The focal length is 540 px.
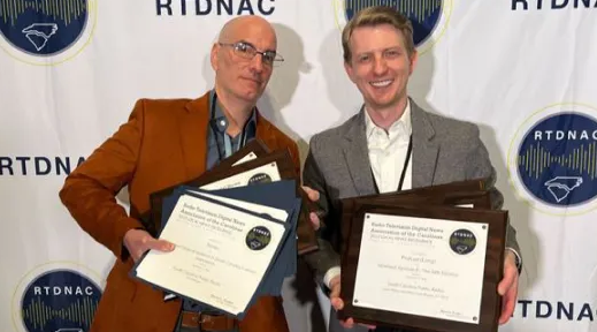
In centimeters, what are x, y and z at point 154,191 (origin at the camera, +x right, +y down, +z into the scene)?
(-36, 6, 135)

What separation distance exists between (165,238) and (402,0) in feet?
3.49

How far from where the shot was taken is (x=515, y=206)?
1.80 m

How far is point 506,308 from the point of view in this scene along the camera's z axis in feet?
4.06

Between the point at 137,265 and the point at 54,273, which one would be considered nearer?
the point at 137,265

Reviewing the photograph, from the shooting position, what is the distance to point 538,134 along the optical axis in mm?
1771

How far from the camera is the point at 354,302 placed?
1.26 m

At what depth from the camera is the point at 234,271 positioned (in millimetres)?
1207

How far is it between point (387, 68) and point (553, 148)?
2.54ft

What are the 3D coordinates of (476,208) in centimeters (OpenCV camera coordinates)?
(40, 9, 121)

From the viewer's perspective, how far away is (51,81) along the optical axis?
182 cm

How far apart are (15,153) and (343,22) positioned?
1.18 m

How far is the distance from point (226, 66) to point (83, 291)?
3.38ft

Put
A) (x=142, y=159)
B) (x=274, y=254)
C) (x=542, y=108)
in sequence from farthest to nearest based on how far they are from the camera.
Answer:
(x=542, y=108) > (x=142, y=159) > (x=274, y=254)

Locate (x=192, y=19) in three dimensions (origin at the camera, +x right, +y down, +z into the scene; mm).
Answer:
(-340, -471, 1778)

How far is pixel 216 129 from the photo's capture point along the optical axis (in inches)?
56.9

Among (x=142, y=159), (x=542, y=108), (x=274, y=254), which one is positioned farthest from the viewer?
(x=542, y=108)

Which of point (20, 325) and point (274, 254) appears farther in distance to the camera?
point (20, 325)

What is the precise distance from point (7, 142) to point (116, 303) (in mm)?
814

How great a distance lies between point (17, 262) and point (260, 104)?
1.02 m

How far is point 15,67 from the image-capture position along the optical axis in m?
1.83

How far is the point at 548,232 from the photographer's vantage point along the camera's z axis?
1806mm

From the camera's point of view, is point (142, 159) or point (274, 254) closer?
point (274, 254)
